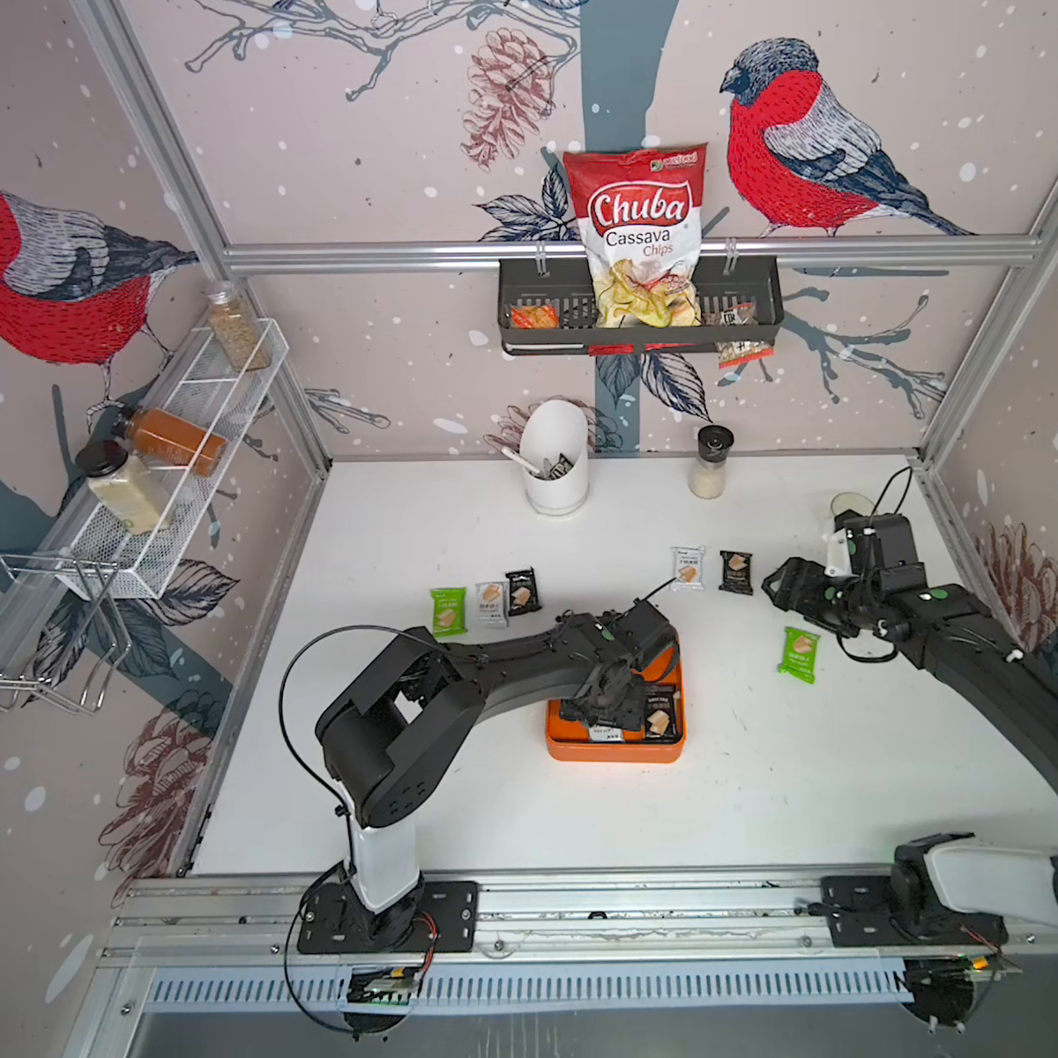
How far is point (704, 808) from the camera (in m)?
0.833
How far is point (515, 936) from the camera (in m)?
0.735
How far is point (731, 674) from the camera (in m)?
0.945
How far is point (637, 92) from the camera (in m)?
0.822
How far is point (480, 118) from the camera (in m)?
0.835
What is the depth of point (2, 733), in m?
0.624
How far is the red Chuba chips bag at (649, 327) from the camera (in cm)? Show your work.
Endpoints: (597, 327), (701, 327)
Actual size ~ 14.6 cm
Apparent size = 701 - 597 = 104 px
Focal length ~ 640 px
Depth = focal length * actual size / apparent size = 640 * 14.6 / 104 = 89.8 cm
